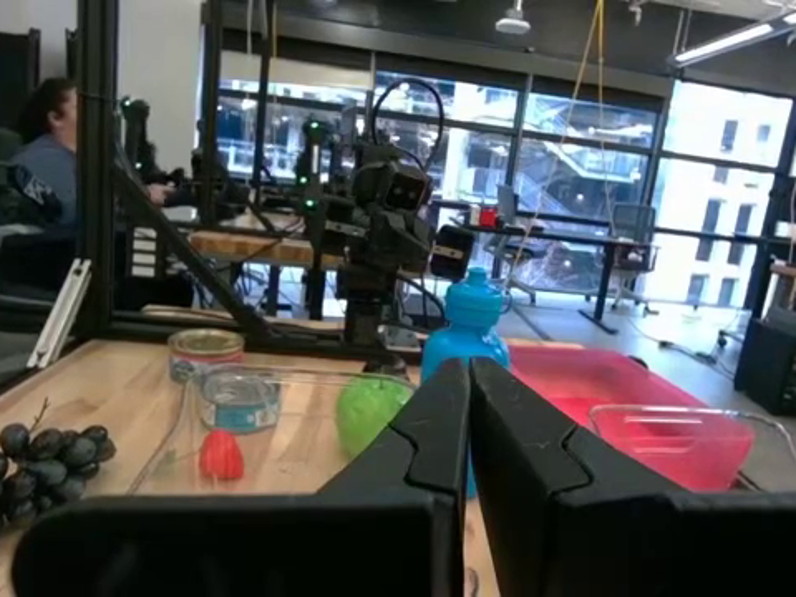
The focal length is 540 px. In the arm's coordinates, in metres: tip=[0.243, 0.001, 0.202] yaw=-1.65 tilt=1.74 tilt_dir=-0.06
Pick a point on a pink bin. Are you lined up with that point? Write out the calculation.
Pink bin: at (692, 446)
Where the gripper would land, going straight down: below the image
Gap right in the image ≈ 0.235 m
Gap up in the image ≈ 0.334 m
Image right, in the arm's axes = (cos(yaw), sin(yaw)) = (cos(-1.65), sin(-1.65)) = (-0.079, -0.997)
Image up, in the arm's axes = (-sin(yaw), cos(yaw)) = (0.997, -0.079)
Move = gap right × image right + gap up × image up = 0.235 × (-0.079, -0.997) + 0.334 × (0.997, -0.079) = (0.314, -0.261) m
New position = tip + move = (0.243, 0.001) + (0.314, -0.261) = (0.557, -0.260) m
Length of the move = √(0.314² + (-0.261)²) = 0.408 m
Lined up (within 0.02 m)? 0.408 ≥ 0.02, so no
